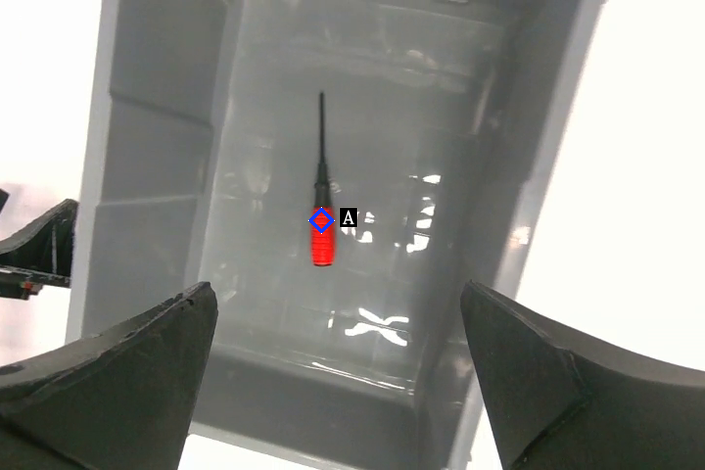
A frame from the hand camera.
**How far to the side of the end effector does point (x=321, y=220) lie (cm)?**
Left 1.7 centimeters

